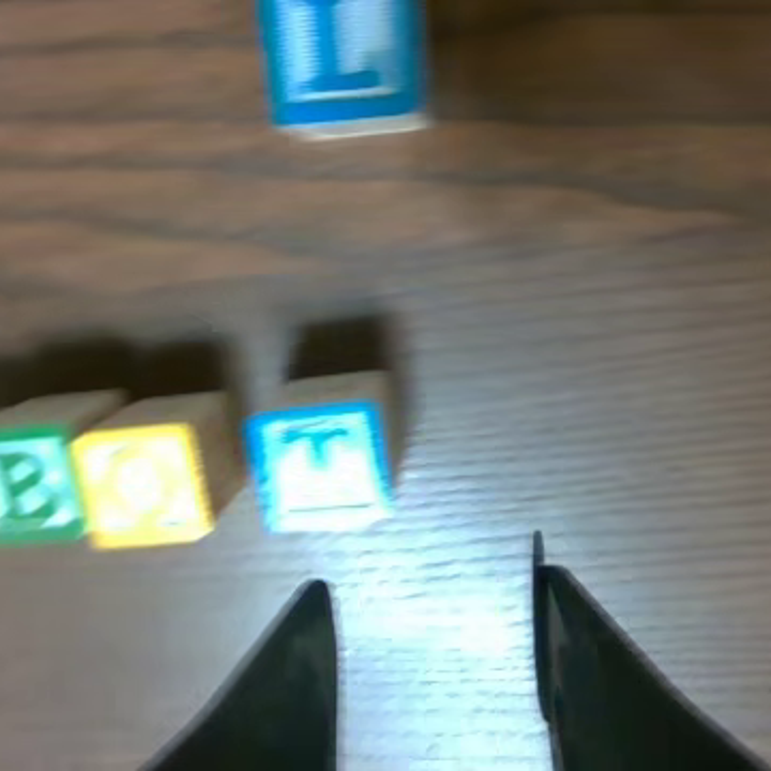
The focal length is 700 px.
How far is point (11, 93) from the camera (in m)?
0.180
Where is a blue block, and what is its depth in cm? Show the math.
Pixel: (348, 61)
Edge pixels: (266, 70), (424, 62)
Apparent size = sqrt((424 - 266)^2 + (70 - 62)^2) = 158 px
Real size ≈ 3.3 cm
Depth = focal length * real size / apparent size = 700 * 3.3 / 158 = 14.6 cm
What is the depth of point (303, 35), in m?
0.143
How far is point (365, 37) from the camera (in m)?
0.142
